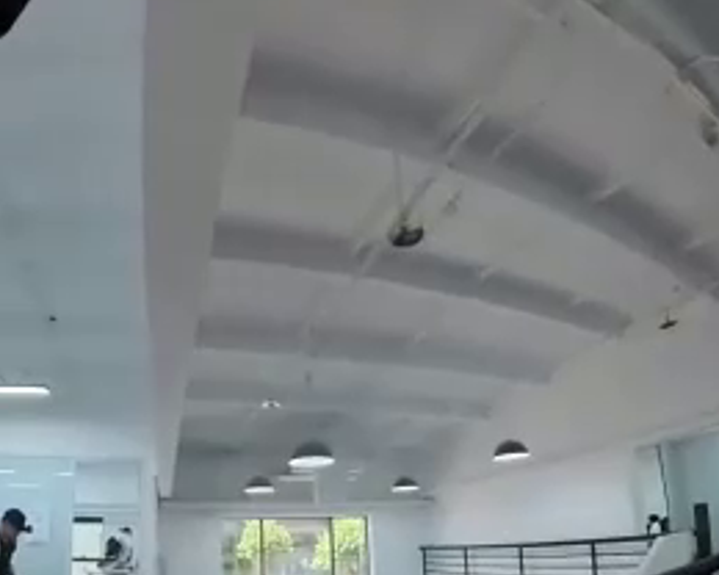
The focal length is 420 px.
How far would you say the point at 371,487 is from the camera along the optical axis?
22.332 ft

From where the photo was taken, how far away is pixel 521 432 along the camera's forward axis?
20.914 ft

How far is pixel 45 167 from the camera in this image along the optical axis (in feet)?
7.93

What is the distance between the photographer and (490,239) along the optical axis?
3.95 m

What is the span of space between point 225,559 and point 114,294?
456.7 cm

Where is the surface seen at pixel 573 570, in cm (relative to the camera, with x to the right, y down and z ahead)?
(331.9, 371.0, 494.3)

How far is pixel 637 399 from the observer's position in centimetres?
516.3

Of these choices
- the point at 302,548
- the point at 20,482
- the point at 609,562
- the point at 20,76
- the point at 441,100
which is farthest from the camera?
the point at 302,548

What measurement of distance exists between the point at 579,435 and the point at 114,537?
21.576 feet

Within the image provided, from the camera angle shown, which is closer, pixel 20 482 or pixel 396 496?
pixel 20 482

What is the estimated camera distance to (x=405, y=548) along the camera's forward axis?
21.055 ft

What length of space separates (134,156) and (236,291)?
1779 mm

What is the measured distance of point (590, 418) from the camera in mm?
5602

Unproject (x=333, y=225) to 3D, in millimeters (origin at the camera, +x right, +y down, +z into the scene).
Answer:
(-209, -517, 3617)

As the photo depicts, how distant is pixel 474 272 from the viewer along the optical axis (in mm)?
4409

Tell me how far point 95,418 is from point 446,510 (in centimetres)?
604.9

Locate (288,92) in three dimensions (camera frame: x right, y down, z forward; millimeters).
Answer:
(-366, -1148, 2486)

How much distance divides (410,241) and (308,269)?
143.1 cm

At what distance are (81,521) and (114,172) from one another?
4256 mm

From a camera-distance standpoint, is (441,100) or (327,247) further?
(327,247)

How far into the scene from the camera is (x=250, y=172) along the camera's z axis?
3.00 m

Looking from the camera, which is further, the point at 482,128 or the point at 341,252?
the point at 341,252

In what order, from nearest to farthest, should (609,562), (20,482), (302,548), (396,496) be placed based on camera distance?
(20,482) → (609,562) → (302,548) → (396,496)
